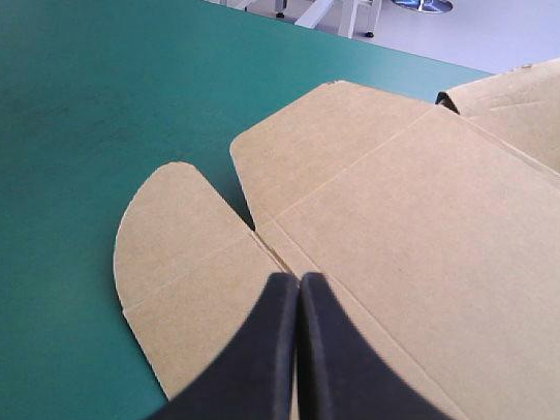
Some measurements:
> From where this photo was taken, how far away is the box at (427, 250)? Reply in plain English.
It's roughly 33.2 cm from the lens.
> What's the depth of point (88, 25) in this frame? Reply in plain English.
Estimated at 67.9 cm.
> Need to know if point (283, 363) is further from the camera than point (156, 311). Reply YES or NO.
NO
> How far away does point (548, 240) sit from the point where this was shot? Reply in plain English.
Looks like 31.5 cm.
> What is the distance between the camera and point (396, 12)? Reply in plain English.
Approximately 287.8 cm.
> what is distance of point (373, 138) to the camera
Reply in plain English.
Close to 40.5 cm.
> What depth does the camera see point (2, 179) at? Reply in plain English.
42.1 cm.
